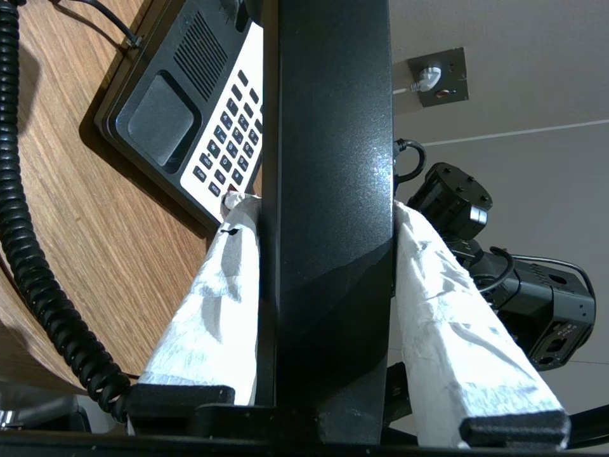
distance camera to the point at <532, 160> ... 37 inches
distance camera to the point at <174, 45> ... 12 inches
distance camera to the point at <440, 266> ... 3 inches
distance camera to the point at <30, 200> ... 10 inches
